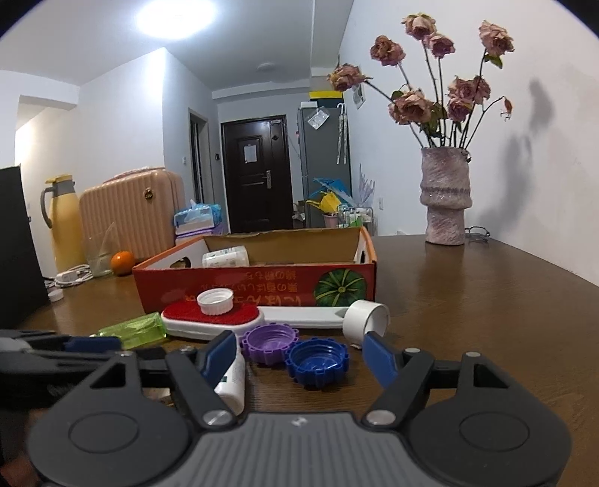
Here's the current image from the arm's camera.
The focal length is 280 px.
<question>Say the depth of the red box @ (262, 289).</question>
<answer>0.315 m</answer>
<question>Which sits in front relative to the camera, the red-topped brush @ (213, 318) or the suitcase @ (131, 217)?</question>
<answer>the red-topped brush</answer>
<question>distance from the suitcase @ (131, 217) to the white tube @ (232, 382)?</question>
<answer>0.590 m</answer>
<question>Can you see whether the point at (113, 282) or the purple cap @ (270, 343) is farther from the camera?</question>
<answer>the point at (113, 282)</answer>
<question>Using depth, how far is the blue cap @ (316, 362) from the red-topped brush @ (213, 318)?</question>
<answer>0.120 m</answer>
<question>is the white roll @ (365, 318) more distant from the lens than the white tube @ (232, 382)
Yes or no?</question>
<answer>yes</answer>
